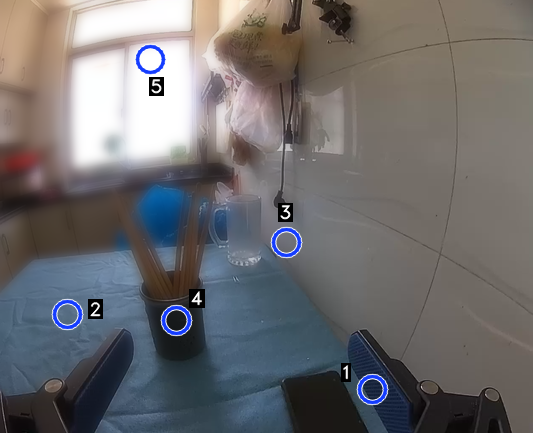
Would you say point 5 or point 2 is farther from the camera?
point 5
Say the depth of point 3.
85.5 cm
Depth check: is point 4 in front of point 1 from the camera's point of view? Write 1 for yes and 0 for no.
0
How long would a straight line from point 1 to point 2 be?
49.2 cm
